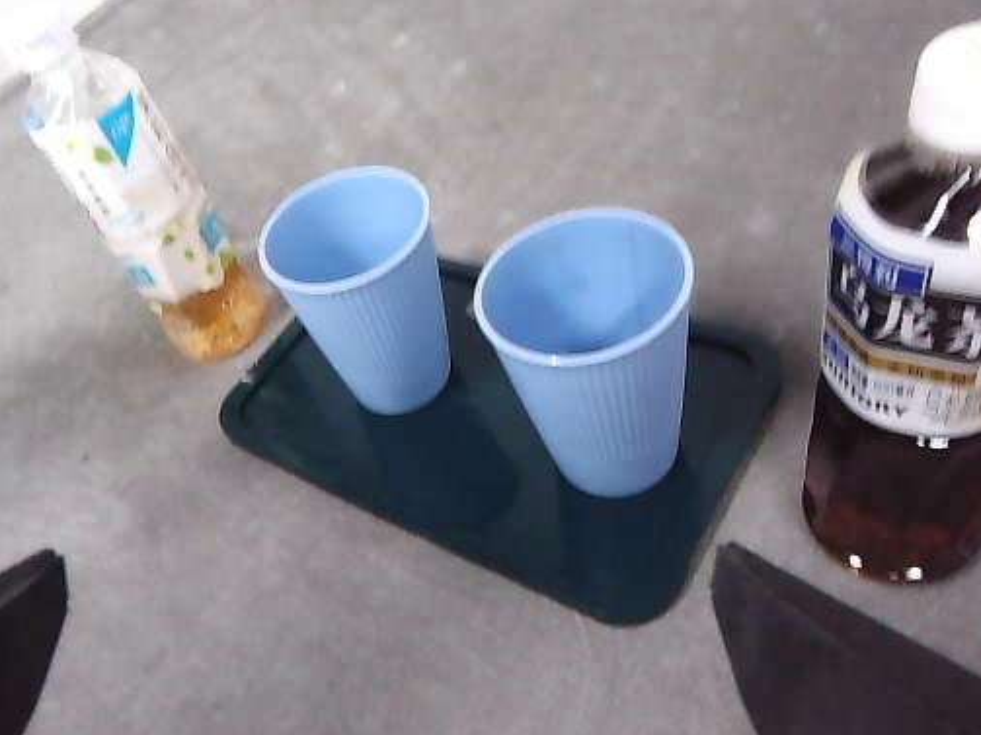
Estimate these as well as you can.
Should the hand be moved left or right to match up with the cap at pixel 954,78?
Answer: right
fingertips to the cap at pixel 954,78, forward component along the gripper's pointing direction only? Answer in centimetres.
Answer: 11.3
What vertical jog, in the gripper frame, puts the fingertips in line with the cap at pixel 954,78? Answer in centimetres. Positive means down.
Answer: -6.0
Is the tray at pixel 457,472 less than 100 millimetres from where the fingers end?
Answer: no
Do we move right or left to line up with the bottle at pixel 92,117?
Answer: left
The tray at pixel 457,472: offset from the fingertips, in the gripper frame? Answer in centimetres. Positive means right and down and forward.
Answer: 3.4, 13.4, 27.8
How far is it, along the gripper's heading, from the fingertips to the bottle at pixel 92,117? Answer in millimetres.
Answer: 329
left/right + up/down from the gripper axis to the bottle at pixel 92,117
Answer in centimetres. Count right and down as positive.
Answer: -14.0, -2.9
